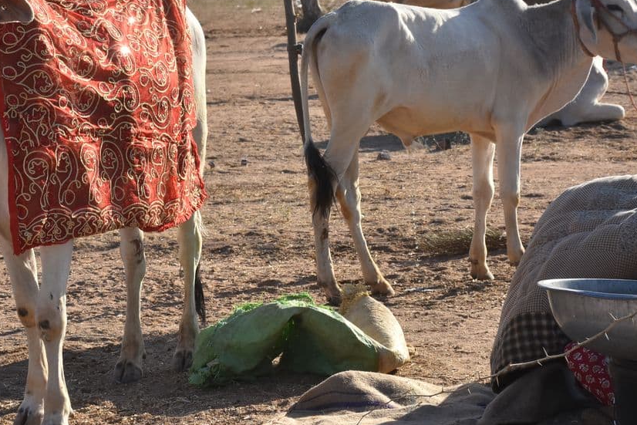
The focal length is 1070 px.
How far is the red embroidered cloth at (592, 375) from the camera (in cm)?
370.7
